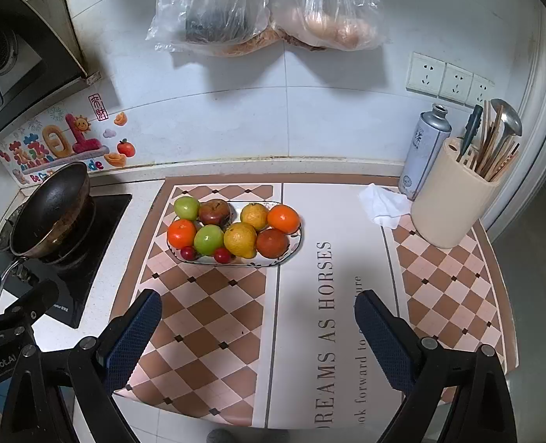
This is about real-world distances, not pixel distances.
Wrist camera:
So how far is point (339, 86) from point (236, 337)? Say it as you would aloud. Fifty-two centimetres.
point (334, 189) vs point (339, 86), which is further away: Point (334, 189).
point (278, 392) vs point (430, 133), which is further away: Point (430, 133).
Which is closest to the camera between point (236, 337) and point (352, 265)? Point (236, 337).
